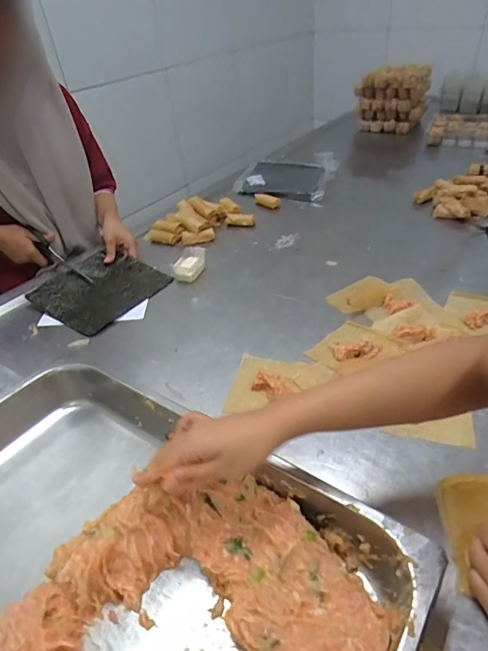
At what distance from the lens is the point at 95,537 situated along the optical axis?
1.367 ft

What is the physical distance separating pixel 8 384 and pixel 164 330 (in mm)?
244

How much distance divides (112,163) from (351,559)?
242.6 centimetres

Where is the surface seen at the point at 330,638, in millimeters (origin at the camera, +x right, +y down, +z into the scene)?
(69, 249, 341)

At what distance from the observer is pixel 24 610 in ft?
1.278

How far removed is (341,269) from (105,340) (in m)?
0.472

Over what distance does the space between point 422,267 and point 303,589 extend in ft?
2.124

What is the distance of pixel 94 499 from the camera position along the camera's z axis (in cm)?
50.9

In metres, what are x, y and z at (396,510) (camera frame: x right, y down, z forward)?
(0.169, 0.204, 0.469)

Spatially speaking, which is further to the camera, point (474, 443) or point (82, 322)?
point (82, 322)

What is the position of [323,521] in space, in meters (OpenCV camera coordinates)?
(0.080, 0.195, 0.428)

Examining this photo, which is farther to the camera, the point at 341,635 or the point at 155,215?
the point at 155,215

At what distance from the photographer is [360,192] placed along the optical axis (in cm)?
114.8

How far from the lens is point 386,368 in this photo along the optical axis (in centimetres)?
39.3

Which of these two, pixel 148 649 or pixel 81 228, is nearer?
pixel 148 649

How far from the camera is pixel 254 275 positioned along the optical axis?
84.3 cm

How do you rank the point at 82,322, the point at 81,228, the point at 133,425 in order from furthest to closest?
the point at 81,228, the point at 82,322, the point at 133,425

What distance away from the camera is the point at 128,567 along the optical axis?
415mm

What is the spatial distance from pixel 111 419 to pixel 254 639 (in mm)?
320

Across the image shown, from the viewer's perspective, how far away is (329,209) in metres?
1.050

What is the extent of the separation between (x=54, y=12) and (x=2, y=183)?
1.281 m

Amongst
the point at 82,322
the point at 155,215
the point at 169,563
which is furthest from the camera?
the point at 155,215

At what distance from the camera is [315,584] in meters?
0.375
